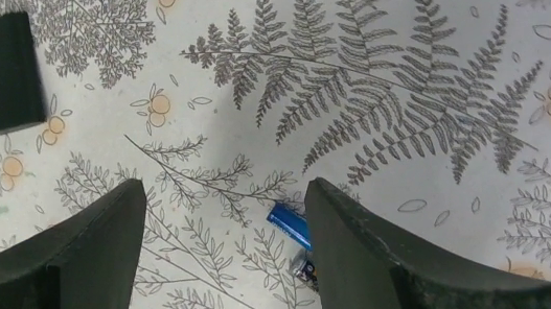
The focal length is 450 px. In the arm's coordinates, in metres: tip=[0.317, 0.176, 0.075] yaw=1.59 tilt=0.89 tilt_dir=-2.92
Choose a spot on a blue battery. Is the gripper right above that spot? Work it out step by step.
Blue battery: at (282, 216)
Spot straight below the gripper: (261, 169)
Offset right in the image ≈ 0.011 m
Offset up in the image ≈ -0.021 m
Image right, in the arm's axes = (cos(yaw), sin(yaw)) = (cos(1.59), sin(1.59)) = (-0.019, 1.000)
Image up, in the arm's axes = (-sin(yaw), cos(yaw)) = (-1.000, -0.019)
Move = offset right × image right + offset up × image up = 0.011 × (-0.019, 1.000) + (-0.021) × (-1.000, -0.019) = (0.021, 0.011) m
Target = tip + move = (0.317, 0.176) + (0.021, 0.011) = (0.338, 0.187) m
Distance to move = √(0.021² + 0.011²) = 0.024 m
Lined up (within 0.02 m)? 0.024 ≥ 0.02, so no
